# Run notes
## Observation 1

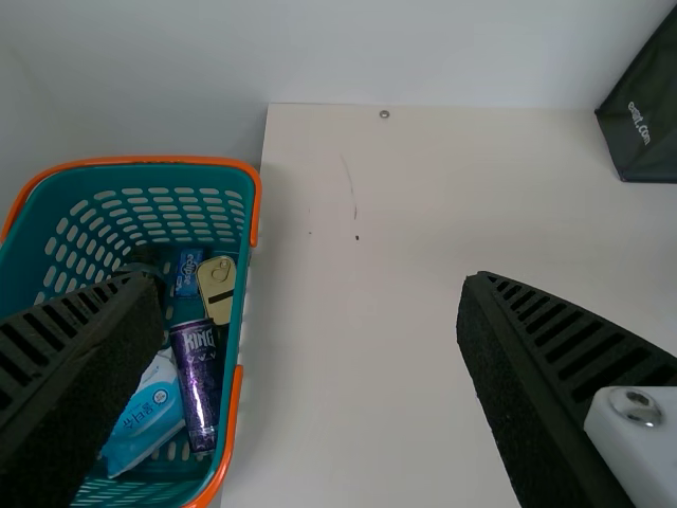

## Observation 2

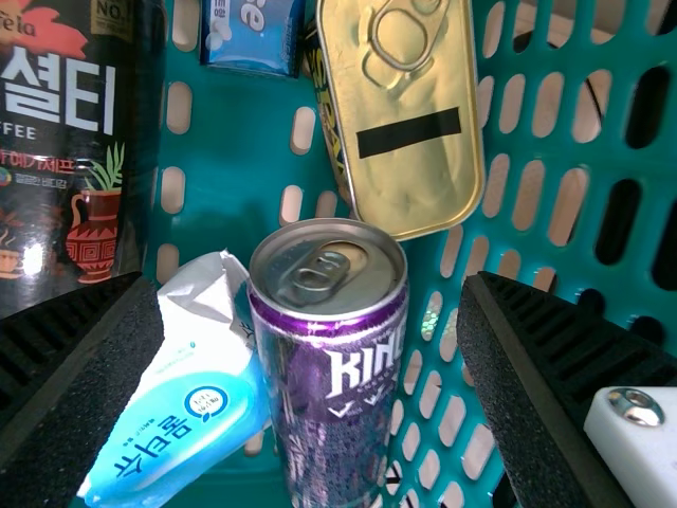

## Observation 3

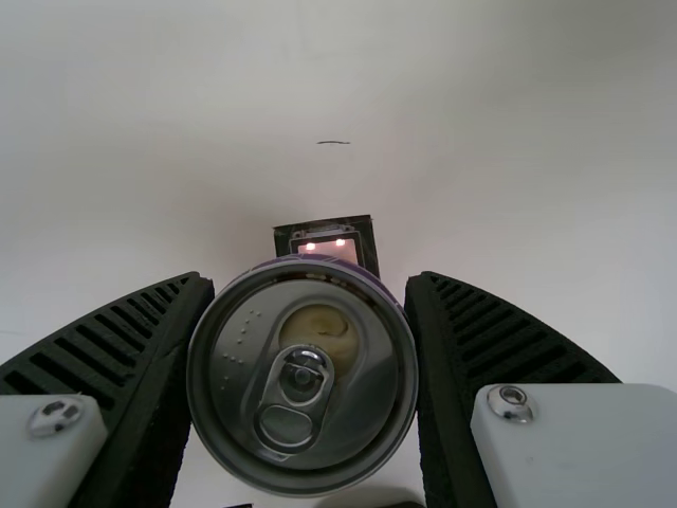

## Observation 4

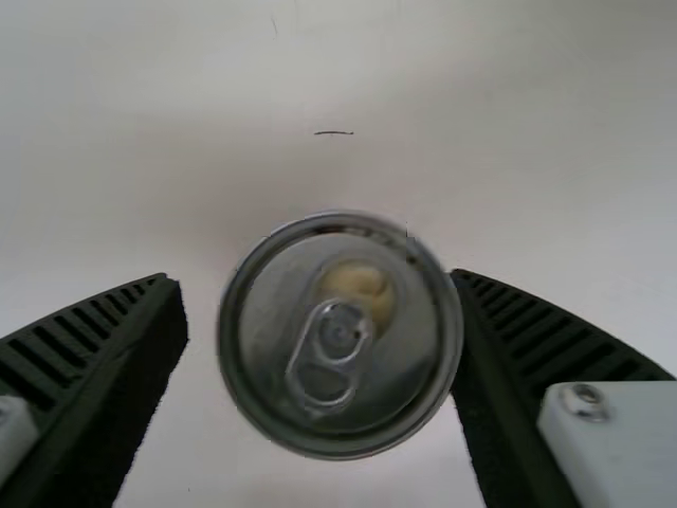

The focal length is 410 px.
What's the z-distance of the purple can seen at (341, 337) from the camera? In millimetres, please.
95 millimetres
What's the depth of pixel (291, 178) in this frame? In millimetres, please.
244 millimetres
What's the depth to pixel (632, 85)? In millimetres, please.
251 millimetres
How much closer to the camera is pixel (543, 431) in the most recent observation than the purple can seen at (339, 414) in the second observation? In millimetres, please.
78 millimetres
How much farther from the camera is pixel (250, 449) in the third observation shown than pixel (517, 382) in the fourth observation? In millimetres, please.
20 millimetres
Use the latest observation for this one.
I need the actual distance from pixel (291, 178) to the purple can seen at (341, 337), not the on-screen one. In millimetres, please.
163 millimetres
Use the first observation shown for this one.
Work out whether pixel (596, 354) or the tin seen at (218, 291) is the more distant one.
the tin seen at (218, 291)
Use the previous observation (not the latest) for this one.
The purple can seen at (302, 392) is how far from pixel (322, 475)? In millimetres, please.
21 millimetres
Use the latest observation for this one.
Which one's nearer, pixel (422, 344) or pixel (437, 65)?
pixel (422, 344)
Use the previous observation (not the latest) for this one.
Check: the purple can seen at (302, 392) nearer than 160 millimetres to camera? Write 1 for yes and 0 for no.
1
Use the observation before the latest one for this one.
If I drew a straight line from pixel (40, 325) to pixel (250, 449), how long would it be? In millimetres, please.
265 millimetres
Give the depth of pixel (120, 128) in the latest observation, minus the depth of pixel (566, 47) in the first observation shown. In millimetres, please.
-265 millimetres
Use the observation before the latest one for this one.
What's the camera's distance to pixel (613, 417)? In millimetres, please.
65 millimetres
